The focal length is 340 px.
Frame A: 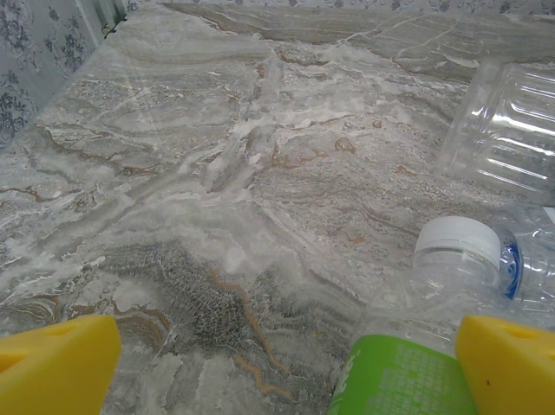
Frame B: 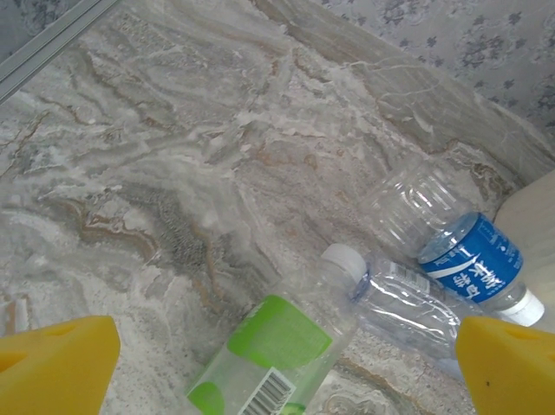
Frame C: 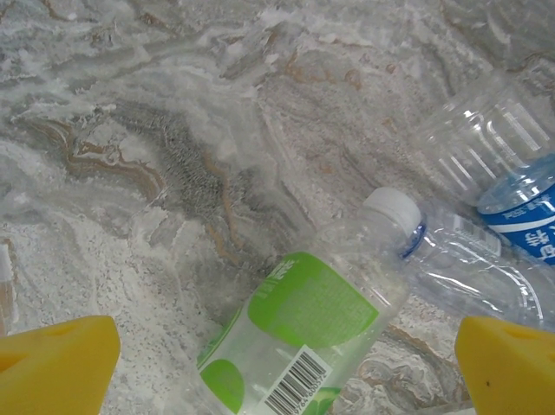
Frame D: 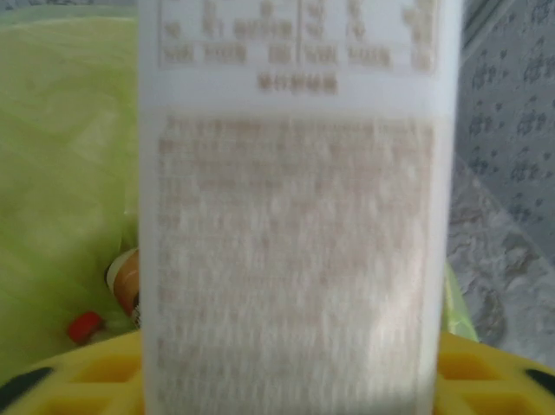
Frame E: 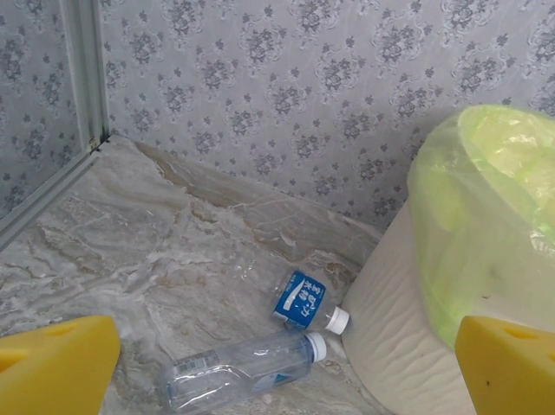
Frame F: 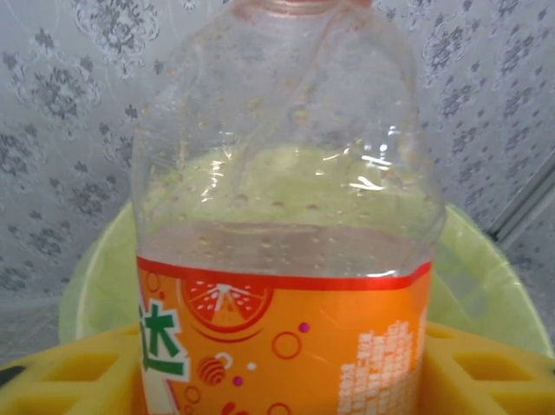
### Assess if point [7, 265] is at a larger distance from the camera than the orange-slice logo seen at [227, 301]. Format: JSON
{"value": true}

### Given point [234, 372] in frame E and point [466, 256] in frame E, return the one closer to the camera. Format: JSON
{"value": "point [466, 256] in frame E"}

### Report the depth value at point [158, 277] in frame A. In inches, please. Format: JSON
{"value_in": 6.8}

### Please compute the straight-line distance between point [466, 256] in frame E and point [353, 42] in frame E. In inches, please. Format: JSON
{"value_in": 13.2}

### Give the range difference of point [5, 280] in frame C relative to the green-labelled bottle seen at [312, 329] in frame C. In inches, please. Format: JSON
{"value_in": 1.0}

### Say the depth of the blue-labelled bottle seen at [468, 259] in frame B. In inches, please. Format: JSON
{"value_in": 9.8}

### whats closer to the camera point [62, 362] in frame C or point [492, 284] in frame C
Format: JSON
{"value": "point [62, 362] in frame C"}

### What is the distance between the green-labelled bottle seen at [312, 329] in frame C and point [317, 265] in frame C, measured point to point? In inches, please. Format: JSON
{"value_in": 1.1}

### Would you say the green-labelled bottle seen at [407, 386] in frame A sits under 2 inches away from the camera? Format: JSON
{"value": false}

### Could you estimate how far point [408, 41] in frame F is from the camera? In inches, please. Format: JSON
{"value_in": 14.7}

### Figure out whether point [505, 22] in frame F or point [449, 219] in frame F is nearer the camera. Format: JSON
{"value": "point [449, 219] in frame F"}

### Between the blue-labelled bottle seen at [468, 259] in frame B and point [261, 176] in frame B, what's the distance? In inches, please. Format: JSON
{"value_in": 6.8}

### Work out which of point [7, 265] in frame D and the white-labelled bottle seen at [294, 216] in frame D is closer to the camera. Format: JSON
{"value": "white-labelled bottle seen at [294, 216] in frame D"}

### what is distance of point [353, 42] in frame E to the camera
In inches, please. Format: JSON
{"value_in": 17.9}

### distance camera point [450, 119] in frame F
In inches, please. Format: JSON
{"value_in": 18.8}

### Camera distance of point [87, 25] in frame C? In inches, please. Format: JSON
{"value_in": 8.2}

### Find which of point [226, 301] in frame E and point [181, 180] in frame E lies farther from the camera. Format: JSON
{"value": "point [181, 180] in frame E"}

